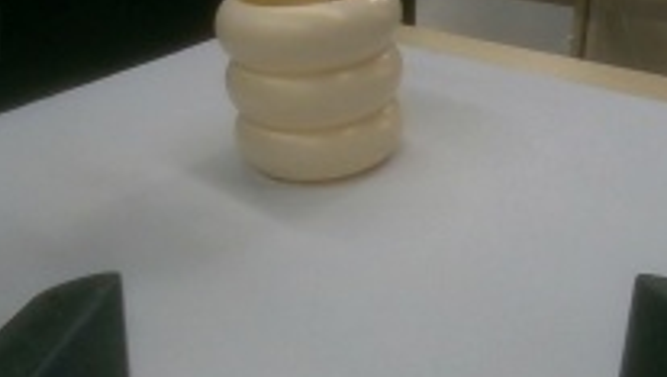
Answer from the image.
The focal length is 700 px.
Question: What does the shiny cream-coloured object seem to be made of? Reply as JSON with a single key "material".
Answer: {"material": "plastic or glazed ceramic"}

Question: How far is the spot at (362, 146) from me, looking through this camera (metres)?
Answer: Depth: 0.401 metres.

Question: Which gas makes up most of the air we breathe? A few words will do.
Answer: nitrogen

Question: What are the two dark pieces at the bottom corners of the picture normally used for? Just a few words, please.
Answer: gripping and picking things up

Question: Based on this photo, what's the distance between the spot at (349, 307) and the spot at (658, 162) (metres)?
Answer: 0.207 metres

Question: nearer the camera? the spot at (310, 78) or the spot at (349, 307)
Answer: The spot at (349, 307) is in front.

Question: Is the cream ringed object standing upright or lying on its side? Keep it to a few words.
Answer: standing upright

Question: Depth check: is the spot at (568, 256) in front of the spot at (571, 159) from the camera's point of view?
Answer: Yes.

